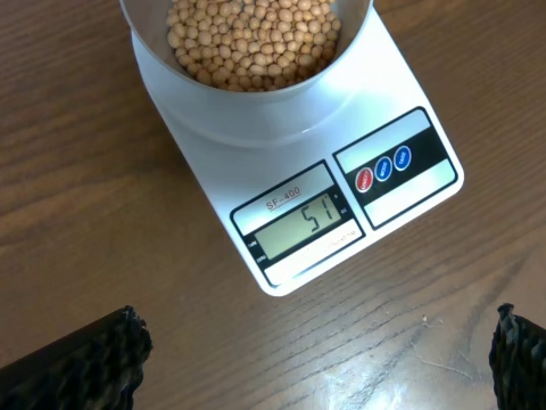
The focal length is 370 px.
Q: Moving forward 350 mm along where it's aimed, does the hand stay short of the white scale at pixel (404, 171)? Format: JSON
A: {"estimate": false}
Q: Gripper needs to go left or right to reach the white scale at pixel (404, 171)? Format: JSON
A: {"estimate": "right"}
